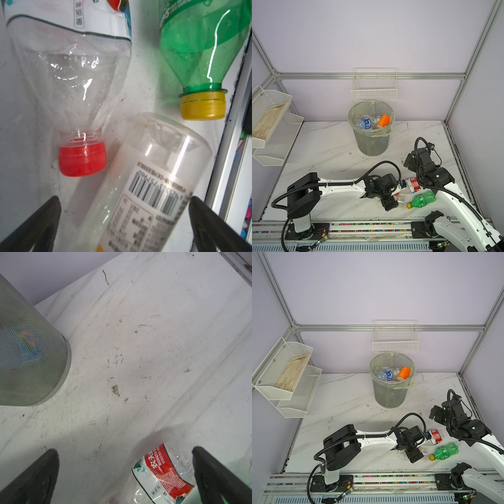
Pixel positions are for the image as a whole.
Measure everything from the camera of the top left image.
sideways move to the frosted barcode-labelled plastic bottle at column 148, row 174 (cm; count right as positive)	+1.2
the frosted barcode-labelled plastic bottle at column 148, row 174 observed depth (cm)	7.4
